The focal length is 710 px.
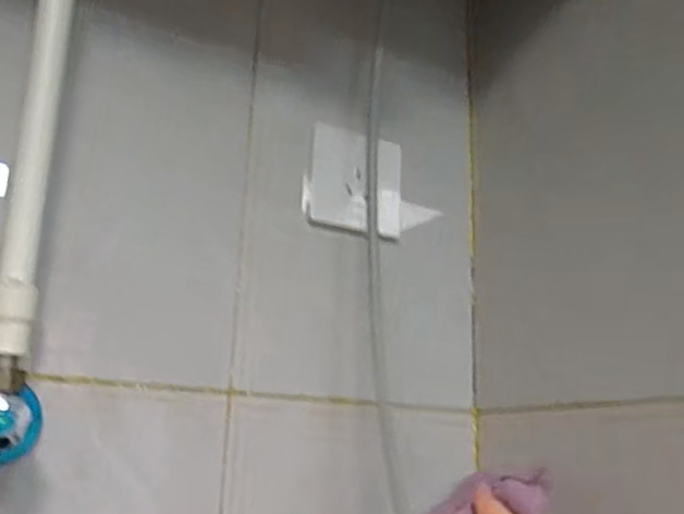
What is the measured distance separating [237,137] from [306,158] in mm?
61

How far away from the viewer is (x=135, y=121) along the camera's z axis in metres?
0.507

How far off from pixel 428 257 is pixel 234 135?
0.639 feet

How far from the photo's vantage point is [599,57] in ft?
1.968

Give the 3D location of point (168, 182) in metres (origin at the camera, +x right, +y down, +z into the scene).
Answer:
(-0.126, -0.054, 0.515)

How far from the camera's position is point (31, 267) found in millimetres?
420

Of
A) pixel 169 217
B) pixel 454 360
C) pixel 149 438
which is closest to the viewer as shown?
pixel 149 438

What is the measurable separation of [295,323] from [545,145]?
278 mm

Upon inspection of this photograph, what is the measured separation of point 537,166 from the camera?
0.635 m

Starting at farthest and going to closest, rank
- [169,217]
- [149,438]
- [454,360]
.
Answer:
1. [454,360]
2. [169,217]
3. [149,438]

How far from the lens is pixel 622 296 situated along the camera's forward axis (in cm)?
57.9

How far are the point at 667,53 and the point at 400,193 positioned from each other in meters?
0.239

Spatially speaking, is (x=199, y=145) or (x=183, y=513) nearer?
(x=183, y=513)

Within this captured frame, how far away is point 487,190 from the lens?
0.658m

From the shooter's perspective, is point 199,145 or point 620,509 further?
point 199,145

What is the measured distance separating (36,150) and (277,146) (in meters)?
0.191

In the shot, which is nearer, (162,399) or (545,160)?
(162,399)

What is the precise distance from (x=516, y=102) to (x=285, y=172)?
0.227m

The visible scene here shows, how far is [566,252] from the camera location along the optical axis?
616 millimetres

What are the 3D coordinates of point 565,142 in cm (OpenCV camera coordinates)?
(19.5, -10.0, 62.2)

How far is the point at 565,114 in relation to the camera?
0.621 meters

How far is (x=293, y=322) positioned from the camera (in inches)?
21.20

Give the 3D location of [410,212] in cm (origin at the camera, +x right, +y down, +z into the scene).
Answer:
(5.8, -3.8, 60.9)
